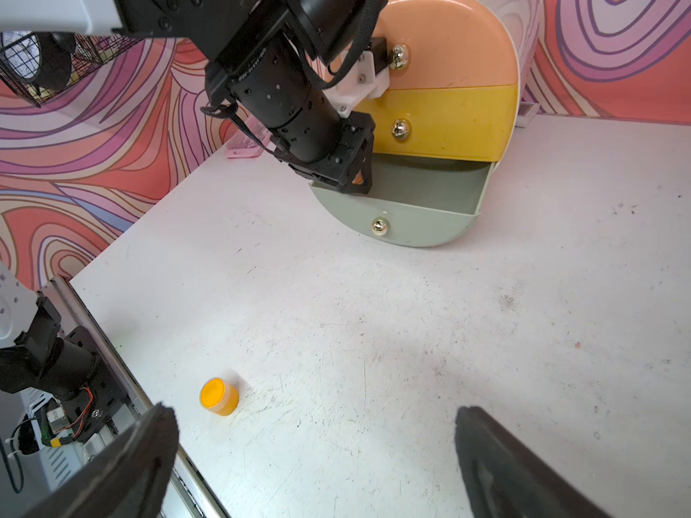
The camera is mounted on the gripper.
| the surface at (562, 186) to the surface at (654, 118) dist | 21 centimeters |
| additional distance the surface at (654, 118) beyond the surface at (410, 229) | 12 centimeters |
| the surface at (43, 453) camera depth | 35 centimeters |
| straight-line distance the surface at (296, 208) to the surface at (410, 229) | 24 centimeters |
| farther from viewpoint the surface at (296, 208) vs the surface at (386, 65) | The surface at (296, 208) |
